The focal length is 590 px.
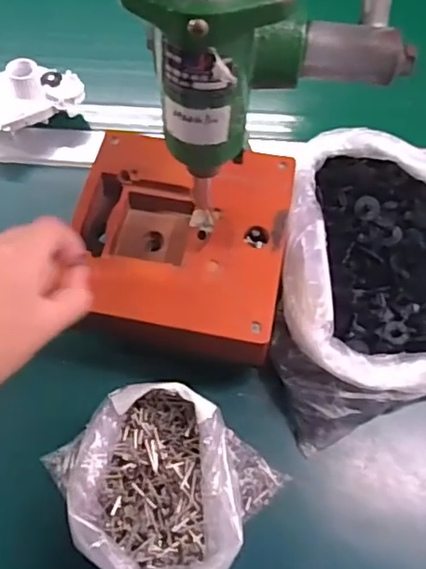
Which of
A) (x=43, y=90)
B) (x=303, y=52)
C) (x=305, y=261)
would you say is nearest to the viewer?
(x=303, y=52)

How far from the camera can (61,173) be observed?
565mm

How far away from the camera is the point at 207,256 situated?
402 millimetres

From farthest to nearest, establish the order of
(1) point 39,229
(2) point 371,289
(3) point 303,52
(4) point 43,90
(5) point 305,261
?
(4) point 43,90
(2) point 371,289
(5) point 305,261
(1) point 39,229
(3) point 303,52

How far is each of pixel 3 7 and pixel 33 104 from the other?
0.724 m

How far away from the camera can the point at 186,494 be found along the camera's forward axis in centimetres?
35.6

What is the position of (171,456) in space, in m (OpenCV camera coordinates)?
(-0.026, 0.105, 0.370)

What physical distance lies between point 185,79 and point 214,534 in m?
0.249

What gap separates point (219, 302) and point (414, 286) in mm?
167

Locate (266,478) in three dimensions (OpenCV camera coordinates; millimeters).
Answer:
(34, 124, 391)

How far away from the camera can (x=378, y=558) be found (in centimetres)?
42.4

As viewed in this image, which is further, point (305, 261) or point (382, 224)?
point (382, 224)

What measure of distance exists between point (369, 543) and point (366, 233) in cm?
22.3

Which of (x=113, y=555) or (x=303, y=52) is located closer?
(x=303, y=52)

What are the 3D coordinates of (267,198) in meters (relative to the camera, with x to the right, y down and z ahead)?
(0.040, -0.063, 0.423)

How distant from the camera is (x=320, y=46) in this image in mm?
275

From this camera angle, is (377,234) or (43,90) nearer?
(377,234)

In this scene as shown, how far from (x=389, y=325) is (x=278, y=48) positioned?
0.805 ft

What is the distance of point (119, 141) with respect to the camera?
44.1 cm

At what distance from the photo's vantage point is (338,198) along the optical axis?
46.2 centimetres

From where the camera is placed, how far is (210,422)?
0.365 meters

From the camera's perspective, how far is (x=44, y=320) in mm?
319

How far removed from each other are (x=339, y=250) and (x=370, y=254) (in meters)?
0.023
